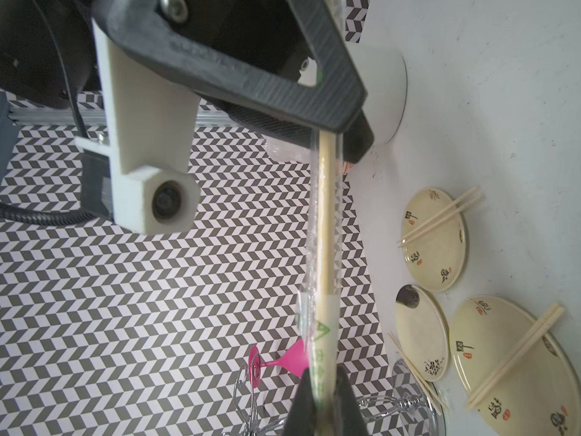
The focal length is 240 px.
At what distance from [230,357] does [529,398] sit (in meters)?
0.53

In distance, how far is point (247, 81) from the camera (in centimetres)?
7.5

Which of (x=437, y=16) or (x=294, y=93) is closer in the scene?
(x=294, y=93)

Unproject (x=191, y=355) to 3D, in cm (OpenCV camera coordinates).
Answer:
(-22.0, 29.0, 55.1)

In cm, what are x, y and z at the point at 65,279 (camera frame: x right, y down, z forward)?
(-50.7, 13.5, 59.7)

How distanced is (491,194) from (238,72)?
323 millimetres

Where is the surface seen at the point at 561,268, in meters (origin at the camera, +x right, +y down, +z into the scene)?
(0.255, 0.043, 0.203)

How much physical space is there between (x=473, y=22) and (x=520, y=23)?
63 mm

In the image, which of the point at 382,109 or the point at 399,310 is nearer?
the point at 382,109

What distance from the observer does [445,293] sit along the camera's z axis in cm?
35.4

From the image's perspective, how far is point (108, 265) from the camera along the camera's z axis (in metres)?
0.61

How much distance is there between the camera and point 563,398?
0.644ft

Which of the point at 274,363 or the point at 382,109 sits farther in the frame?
the point at 274,363

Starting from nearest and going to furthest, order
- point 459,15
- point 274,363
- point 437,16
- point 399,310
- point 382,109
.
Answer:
point 459,15 < point 437,16 < point 382,109 < point 399,310 < point 274,363

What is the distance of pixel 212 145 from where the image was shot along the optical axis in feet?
2.49

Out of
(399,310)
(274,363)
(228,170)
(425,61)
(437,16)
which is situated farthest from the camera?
(228,170)

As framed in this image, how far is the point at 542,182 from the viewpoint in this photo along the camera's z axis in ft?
0.72

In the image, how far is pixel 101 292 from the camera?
1.938ft

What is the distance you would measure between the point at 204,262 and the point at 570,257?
641 millimetres

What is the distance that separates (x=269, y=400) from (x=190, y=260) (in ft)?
1.18

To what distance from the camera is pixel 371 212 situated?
58.2cm

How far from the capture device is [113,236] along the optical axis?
2.101 feet

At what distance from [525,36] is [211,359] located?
699mm
